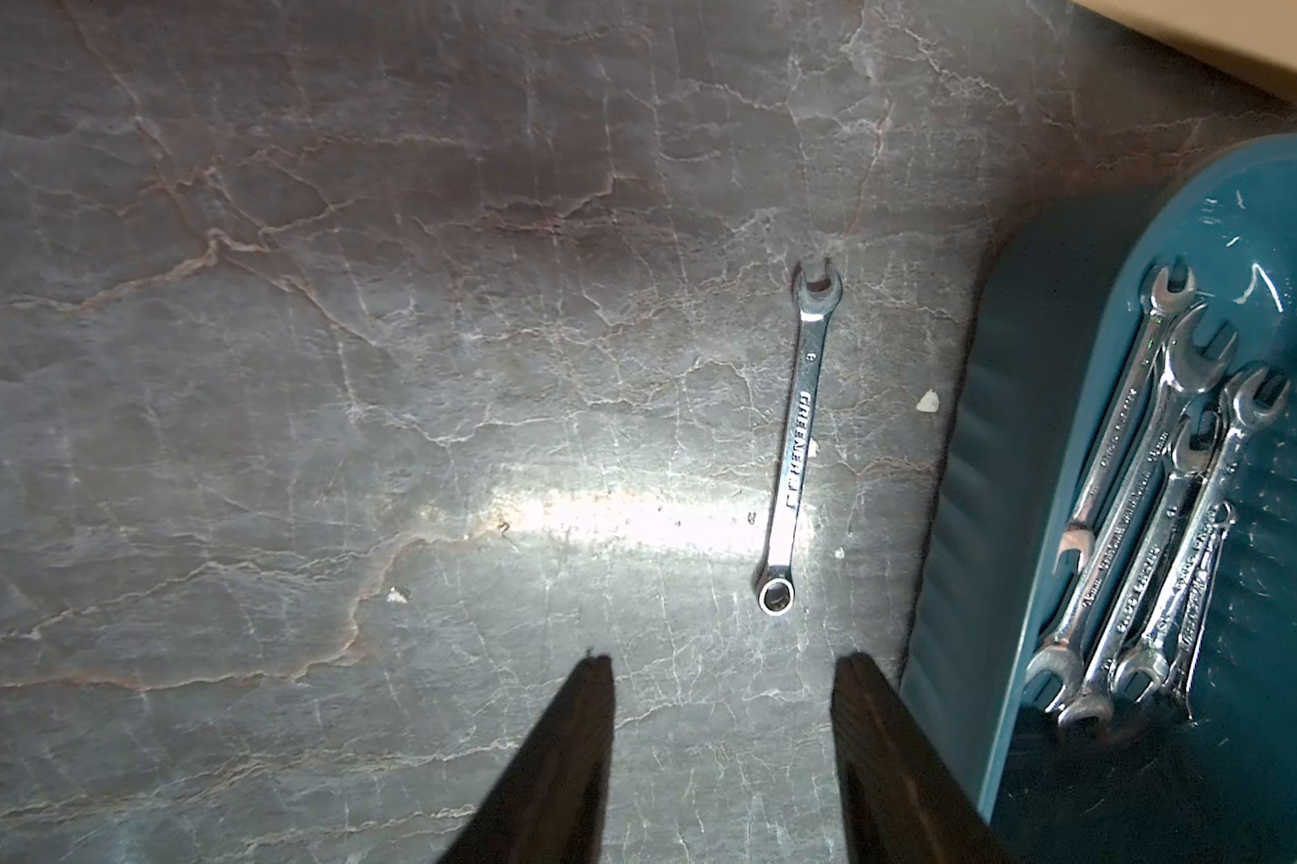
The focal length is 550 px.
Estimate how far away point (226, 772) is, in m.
0.180
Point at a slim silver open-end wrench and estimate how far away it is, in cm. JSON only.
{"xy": [819, 294], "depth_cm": 18.3}
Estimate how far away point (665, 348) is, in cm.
17.9
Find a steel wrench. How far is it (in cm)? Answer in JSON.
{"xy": [1091, 705], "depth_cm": 24.8}
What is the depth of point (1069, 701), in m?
0.246
